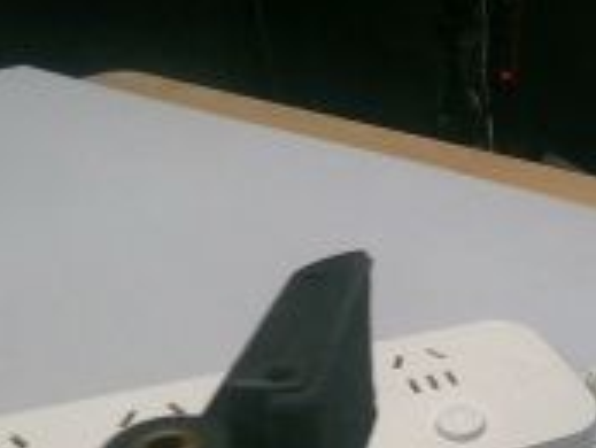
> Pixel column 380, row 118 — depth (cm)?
181.0 centimetres
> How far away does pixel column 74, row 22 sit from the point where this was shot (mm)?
1433 millimetres
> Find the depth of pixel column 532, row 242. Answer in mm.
389 millimetres
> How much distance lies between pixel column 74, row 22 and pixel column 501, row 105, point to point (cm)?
124.4 centimetres
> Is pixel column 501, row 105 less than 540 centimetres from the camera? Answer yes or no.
Yes
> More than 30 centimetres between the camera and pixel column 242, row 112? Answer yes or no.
Yes
